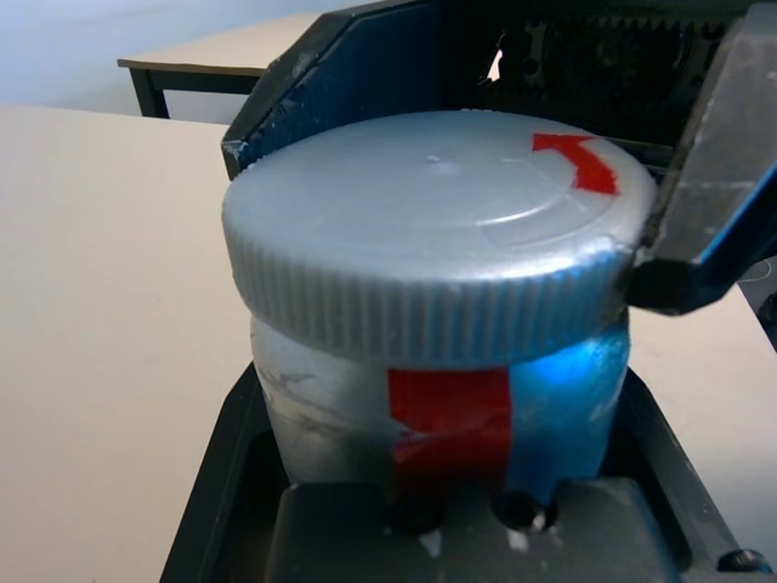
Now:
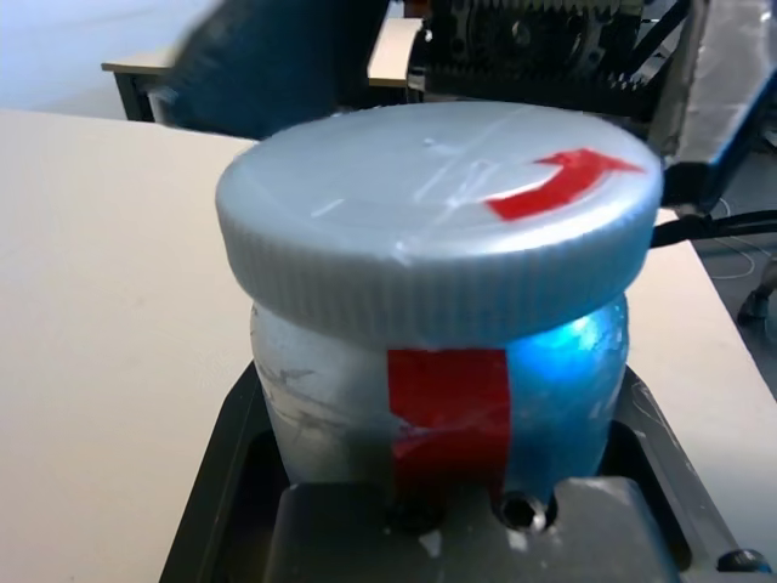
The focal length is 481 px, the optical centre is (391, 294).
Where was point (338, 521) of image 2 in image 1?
on the gripper
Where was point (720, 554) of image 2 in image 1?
on the gripper
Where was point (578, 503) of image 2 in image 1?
on the gripper
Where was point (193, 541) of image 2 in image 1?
on the gripper
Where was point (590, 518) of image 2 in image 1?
on the gripper
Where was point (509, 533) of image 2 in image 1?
on the gripper
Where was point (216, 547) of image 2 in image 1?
on the gripper
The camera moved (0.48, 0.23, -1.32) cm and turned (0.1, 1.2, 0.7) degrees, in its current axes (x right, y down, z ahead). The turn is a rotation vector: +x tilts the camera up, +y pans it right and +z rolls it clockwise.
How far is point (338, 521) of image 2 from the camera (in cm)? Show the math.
In image 1: it moves with the camera, so can't triangulate
Estimated depth ~ 5.9 cm
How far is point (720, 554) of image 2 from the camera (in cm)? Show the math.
In image 1: it moves with the camera, so can't triangulate
Estimated depth ~ 6.2 cm
